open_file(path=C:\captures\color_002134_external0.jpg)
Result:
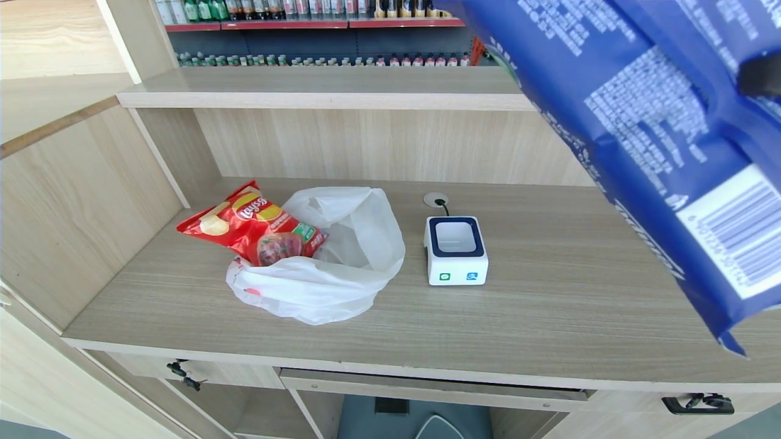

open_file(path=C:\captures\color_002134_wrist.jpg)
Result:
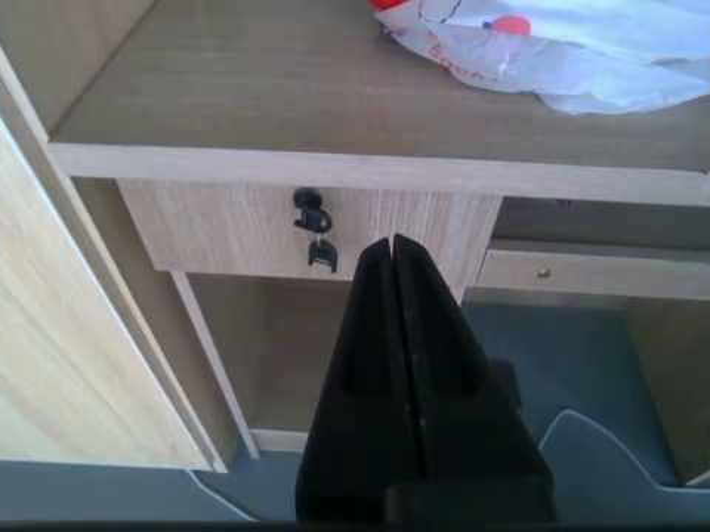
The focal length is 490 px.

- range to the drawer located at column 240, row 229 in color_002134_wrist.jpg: 40 centimeters.
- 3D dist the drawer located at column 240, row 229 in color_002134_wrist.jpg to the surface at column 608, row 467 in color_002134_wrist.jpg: 90 centimeters.
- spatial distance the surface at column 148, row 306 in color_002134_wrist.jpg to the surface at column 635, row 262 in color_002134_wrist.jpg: 46 centimeters.
